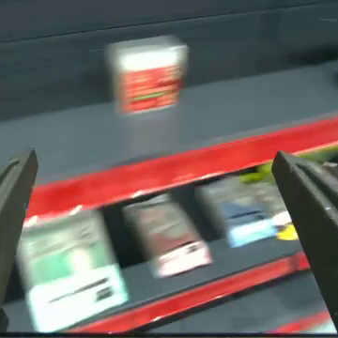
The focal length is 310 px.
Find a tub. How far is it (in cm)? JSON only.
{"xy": [147, 73], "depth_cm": 41.8}
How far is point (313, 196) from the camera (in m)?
0.100
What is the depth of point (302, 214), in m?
0.108
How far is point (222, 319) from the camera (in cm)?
101.8
